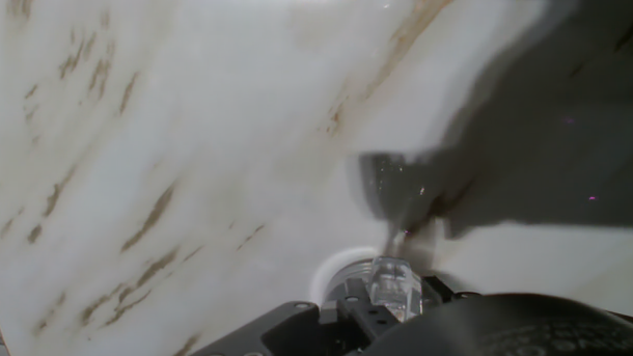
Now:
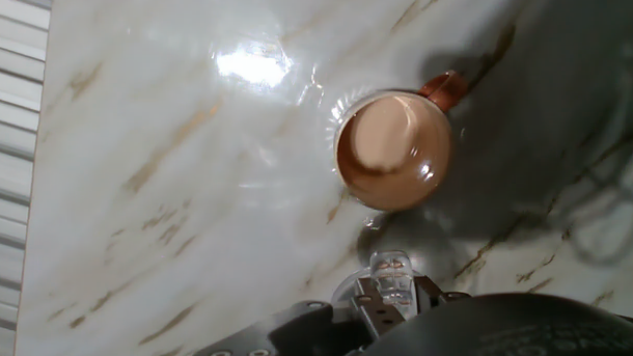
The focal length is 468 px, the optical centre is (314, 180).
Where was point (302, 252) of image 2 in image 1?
[315, 67]
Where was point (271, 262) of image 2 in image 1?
[268, 94]
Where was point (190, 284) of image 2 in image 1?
[158, 156]
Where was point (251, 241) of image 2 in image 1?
[226, 64]
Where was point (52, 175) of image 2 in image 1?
out of view
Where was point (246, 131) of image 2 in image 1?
out of view
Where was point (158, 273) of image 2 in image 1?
[107, 146]
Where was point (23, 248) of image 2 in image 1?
out of view
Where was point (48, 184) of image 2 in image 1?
out of view
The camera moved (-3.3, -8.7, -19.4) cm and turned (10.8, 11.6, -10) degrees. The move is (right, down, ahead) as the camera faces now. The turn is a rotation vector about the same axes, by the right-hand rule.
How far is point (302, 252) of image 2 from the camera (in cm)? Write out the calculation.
In image 1: (315, 67)
Lens distortion: small
Corrected for the turn = (315, 67) rotated by (-10.8, -11.6, 10) degrees = (232, 150)
Parallax in y = 150 − 252 = -102 px
Pixels from centre = 150 − 180 = -30 px
Depth = (focal length × move down − pixels from centre × move ahead) / parallax = (468 × (-8.7) − (-30) × (-19.4)) / (-102) = (-4071.6 − 582) / (-102) = -4653.6 / (-102) = 45.6 cm
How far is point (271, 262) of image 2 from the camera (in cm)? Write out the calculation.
In image 1: (268, 94)
Lens distortion: small
Corrected for the turn = (268, 94) rotated by (-10.8, -11.6, 10) degrees = (180, 166)
Parallax in y = 166 − 262 = -96 px
Pixels from centre = 166 − 180 = -14 px
Depth = (focal length × move down − pixels from centre × move ahead) / parallax = (468 × (-8.7) − (-14) × (-19.4)) / (-96) = (-4071.6 − 271.6) / (-96) = -4343.2 / (-96) = 45.2 cm
